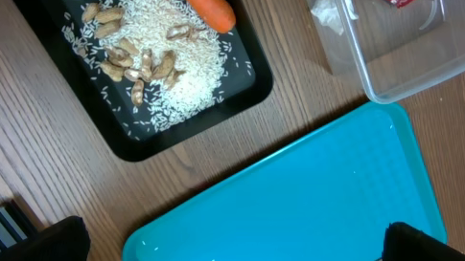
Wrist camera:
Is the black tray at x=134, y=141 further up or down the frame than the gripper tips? Up
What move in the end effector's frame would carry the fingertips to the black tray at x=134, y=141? 12 cm left, 10 cm down and 24 cm forward
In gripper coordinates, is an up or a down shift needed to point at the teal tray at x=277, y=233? Down
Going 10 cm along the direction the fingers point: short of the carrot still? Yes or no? Yes
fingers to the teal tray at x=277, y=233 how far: 36 cm
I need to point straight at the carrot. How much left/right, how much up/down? 3 cm left and 5 cm up
